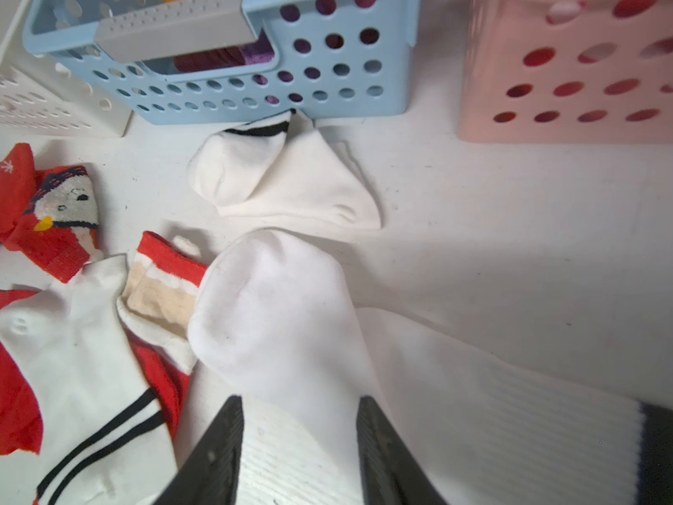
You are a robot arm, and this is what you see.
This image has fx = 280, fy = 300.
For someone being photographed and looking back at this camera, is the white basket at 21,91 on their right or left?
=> Right.
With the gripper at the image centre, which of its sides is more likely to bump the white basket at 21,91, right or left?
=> Left.
